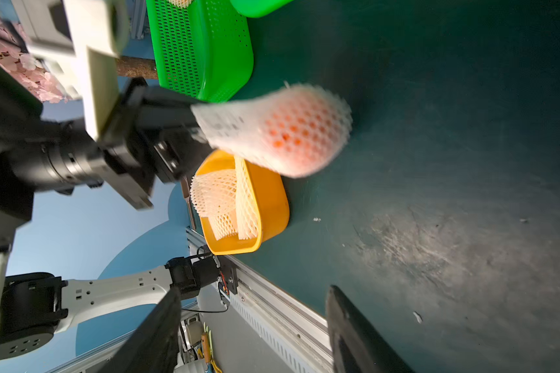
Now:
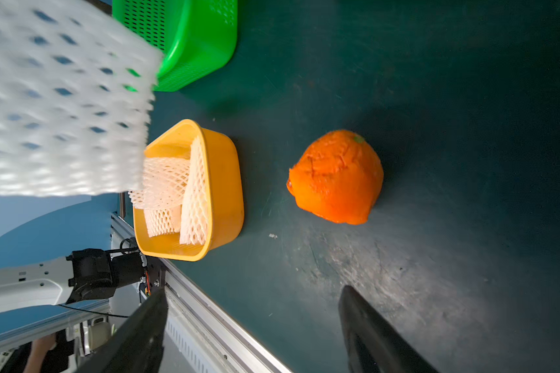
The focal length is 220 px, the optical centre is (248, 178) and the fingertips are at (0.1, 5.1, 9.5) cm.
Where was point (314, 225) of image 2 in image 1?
[350, 202]
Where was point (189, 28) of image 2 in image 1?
[212, 62]
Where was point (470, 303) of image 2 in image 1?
[512, 246]
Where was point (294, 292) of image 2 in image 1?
[345, 267]
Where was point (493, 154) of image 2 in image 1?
[502, 97]
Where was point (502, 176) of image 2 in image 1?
[516, 115]
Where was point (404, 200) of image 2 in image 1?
[425, 161]
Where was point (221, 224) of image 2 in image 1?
[268, 216]
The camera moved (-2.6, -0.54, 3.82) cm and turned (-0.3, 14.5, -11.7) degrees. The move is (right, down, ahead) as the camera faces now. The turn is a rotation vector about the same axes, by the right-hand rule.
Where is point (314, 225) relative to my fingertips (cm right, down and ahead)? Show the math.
In image 1: (350, 202)
Lens distortion: small
Corrected for the turn = (350, 202) rotated by (0.3, -14.5, 11.7) degrees = (282, 212)
Disparity in x = 282 − 314 = -32 px
Pixels from centre = 282 − 248 = 34 px
Depth = (focal length × move right − pixels from centre × move ahead) / disparity = (220 × (-2.6) − 34 × 3.82) / (-32) = (-572 − 129.88) / (-32) = -701.88 / (-32) = 21.9 cm
Right of the camera ≈ 6.6 cm
Down from the camera ≈ 4.4 cm
From the fingertips = (right, down, depth) − fingertips = (6.6, 4.4, 21.9) − (0.1, 5.1, 9.5) = (6.5, -0.7, 12.4) cm
Would closing now pinch that exact spot? no
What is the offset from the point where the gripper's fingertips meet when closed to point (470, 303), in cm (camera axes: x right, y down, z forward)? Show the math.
In image 1: (512, 246)
Lens distortion: small
Corrected for the turn = (512, 246) rotated by (0.3, -14.5, 11.7) degrees = (392, 267)
Disparity in x = 392 − 470 = -78 px
Pixels from centre = 392 − 248 = 144 px
Depth = (focal length × move right − pixels from centre × move ahead) / disparity = (220 × (-2.6) − 144 × 3.82) / (-78) = (-572 − 550.08) / (-78) = -1122.08 / (-78) = 14.4 cm
Right of the camera ≈ 14.6 cm
Down from the camera ≈ 7.7 cm
From the fingertips = (right, down, depth) − fingertips = (14.6, 7.7, 14.4) − (0.1, 5.1, 9.5) = (14.5, 2.6, 4.9) cm
Would closing now pinch that exact spot? no
